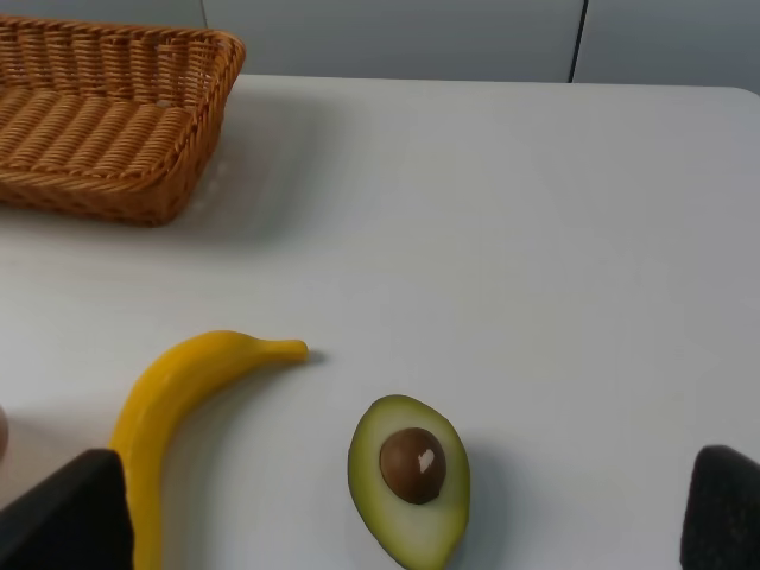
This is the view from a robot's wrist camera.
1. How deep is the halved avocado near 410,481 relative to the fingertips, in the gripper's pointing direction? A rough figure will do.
approximately 8 inches
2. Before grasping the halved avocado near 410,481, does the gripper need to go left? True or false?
false
